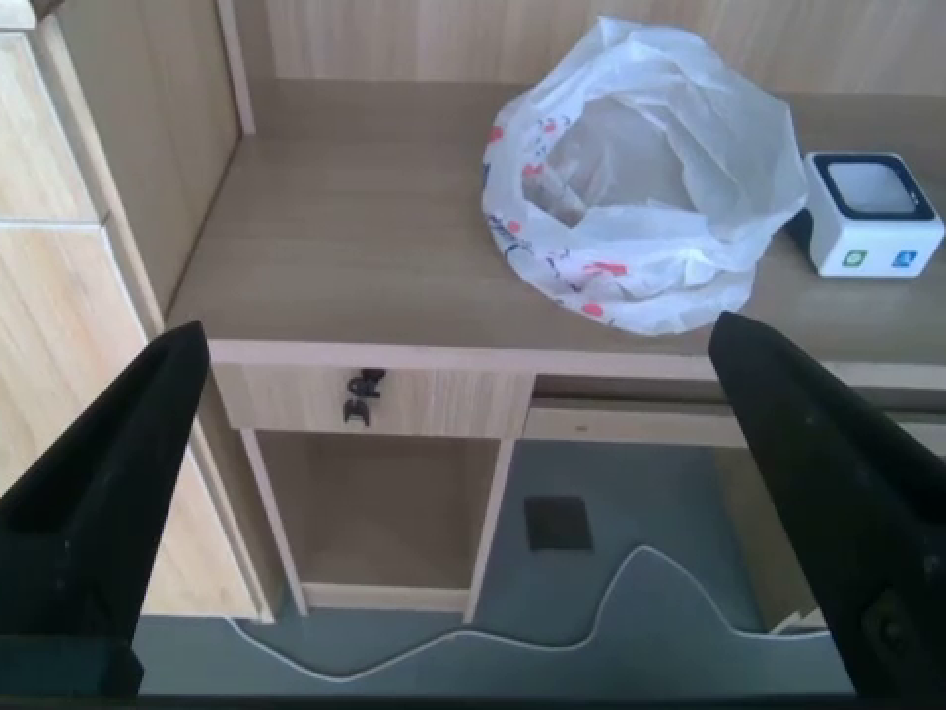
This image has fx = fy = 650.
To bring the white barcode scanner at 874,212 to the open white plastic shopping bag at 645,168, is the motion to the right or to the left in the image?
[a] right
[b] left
b
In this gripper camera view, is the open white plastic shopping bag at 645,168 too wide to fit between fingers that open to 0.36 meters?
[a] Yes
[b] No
b
